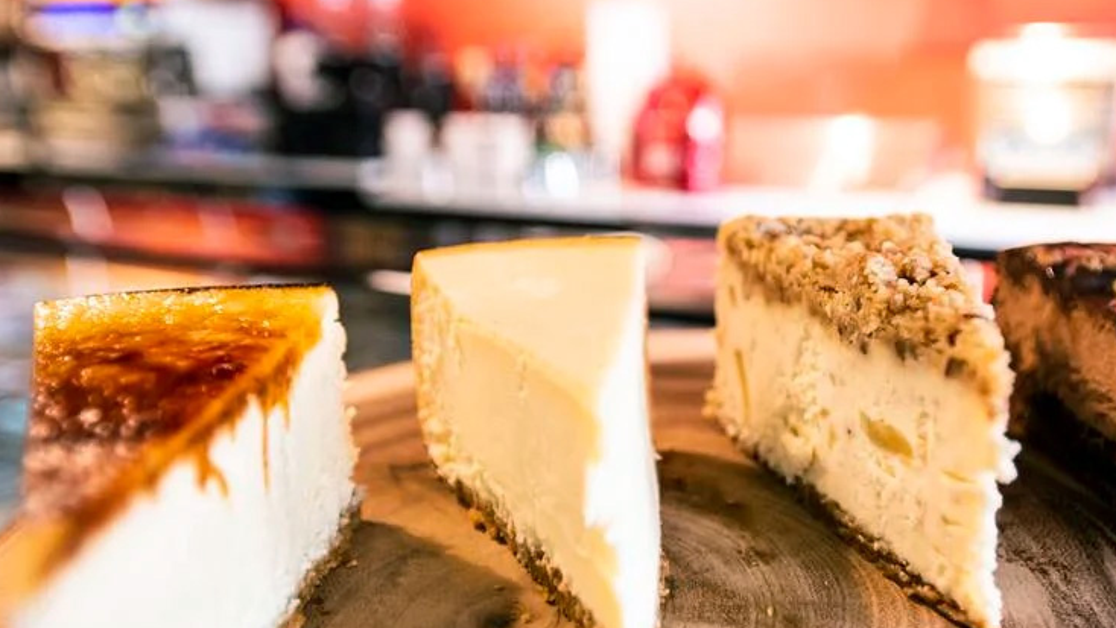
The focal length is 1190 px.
(1) Do you think the crème brûlée cheesecake slice at <168, 543> or the crumble topping at <875, 286> is closer to the camera?
(A) the crumble topping
(B) the crème brûlée cheesecake slice
Solution: B
(2) Let me know the depth of the caramelized sugar top at <149, 383>.
(A) 43 cm
(B) 23 cm
(C) 81 cm
(D) 153 cm
Solution: B
